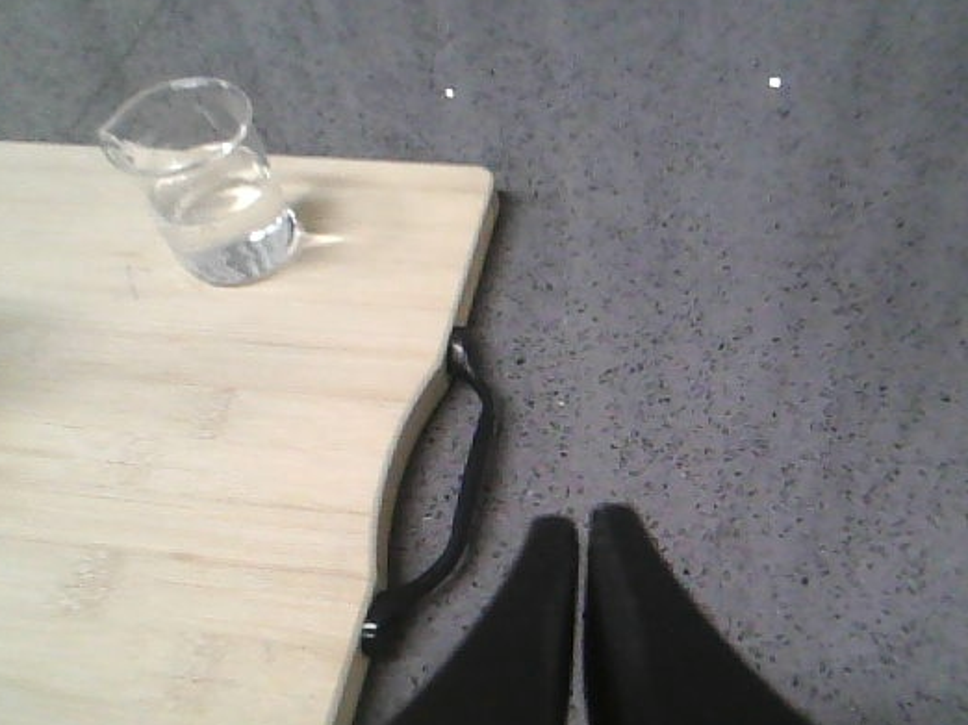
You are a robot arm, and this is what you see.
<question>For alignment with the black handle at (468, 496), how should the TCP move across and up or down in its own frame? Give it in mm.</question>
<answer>36 millimeters left; 74 millimeters down</answer>
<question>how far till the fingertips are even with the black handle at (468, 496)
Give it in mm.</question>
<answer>144 millimeters</answer>
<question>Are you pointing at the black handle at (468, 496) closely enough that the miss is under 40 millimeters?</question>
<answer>no</answer>
